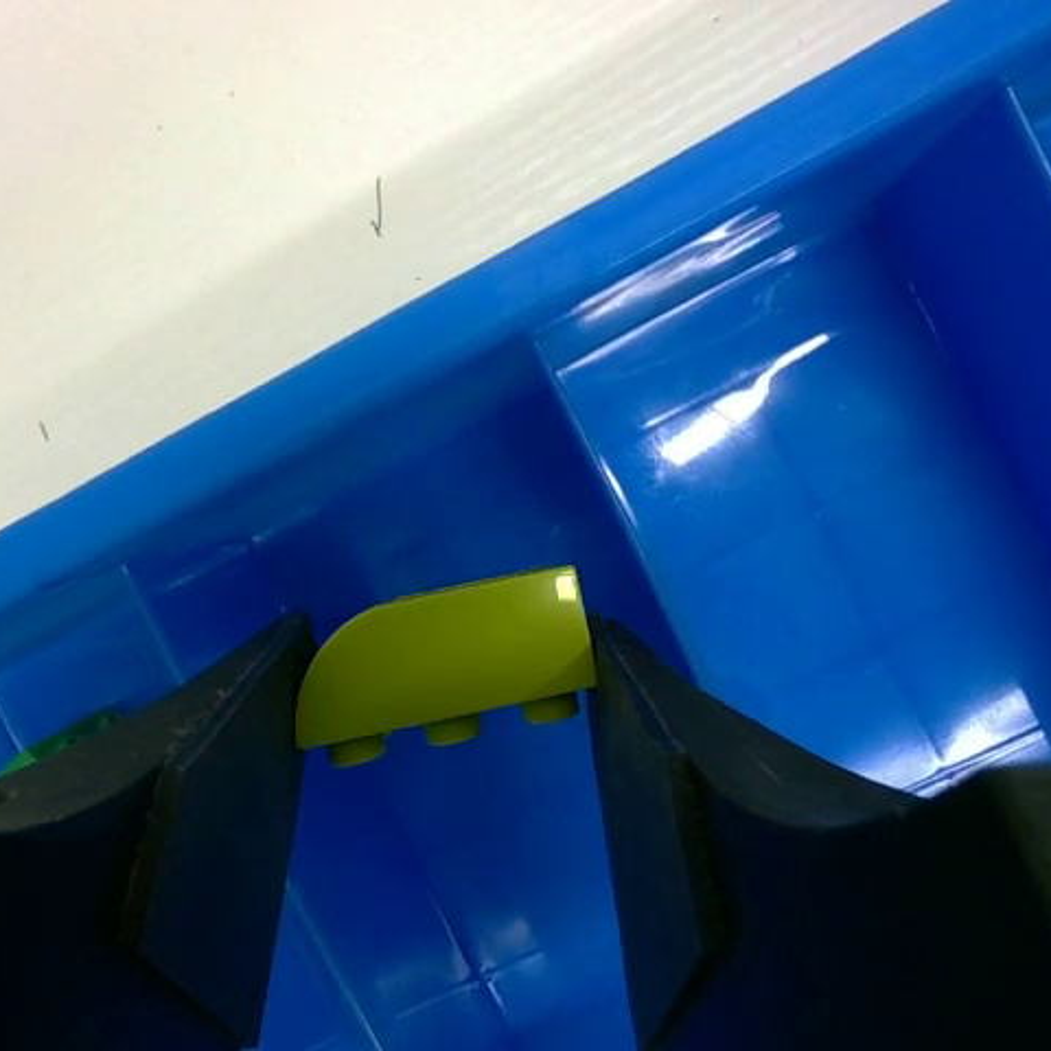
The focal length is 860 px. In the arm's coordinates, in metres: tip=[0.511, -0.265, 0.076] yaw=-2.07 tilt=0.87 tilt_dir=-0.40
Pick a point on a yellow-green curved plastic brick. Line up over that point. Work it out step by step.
Yellow-green curved plastic brick: pixel (436, 640)
Spot straight below the gripper: (449, 633)
Error right in the image ≈ 0.000 m
Error up in the image ≈ 0.001 m
Image right, in the arm's axes = (cos(yaw), sin(yaw)) = (cos(-2.07), sin(-2.07)) = (-0.479, -0.878)
Image up, in the arm's axes = (-sin(yaw), cos(yaw)) = (0.878, -0.479)
Move = error right × image right + error up × image up = 0.000 × (-0.479, -0.878) + 0.001 × (0.878, -0.479) = (0.001, 0.000) m
New position = tip + move = (0.511, -0.265) + (0.001, 0.000) = (0.512, -0.265) m
Distance to move = √(0.001² + 0.000²) = 0.001 m
Lined up already (within 0.02 m)? 0.001 < 0.02, so yes
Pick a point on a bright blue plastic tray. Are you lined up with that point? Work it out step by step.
Bright blue plastic tray: pixel (763, 436)
Spot straight below the gripper: (449, 633)
Error right in the image ≈ 0.064 m
Error up in the image ≈ 0.038 m
Image right, in the arm's axes = (cos(yaw), sin(yaw)) = (cos(-2.07), sin(-2.07)) = (-0.479, -0.878)
Image up, in the arm's axes = (-sin(yaw), cos(yaw)) = (0.878, -0.479)
Move = error right × image right + error up × image up = 0.064 × (-0.479, -0.878) + 0.038 × (0.878, -0.479) = (0.003, -0.074) m
New position = tip + move = (0.511, -0.265) + (0.003, -0.074) = (0.514, -0.339) m
Distance to move = √(0.003² + (-0.074)²) = 0.074 m
Lined up (within 0.02 m)? 0.074 ≥ 0.02, so no
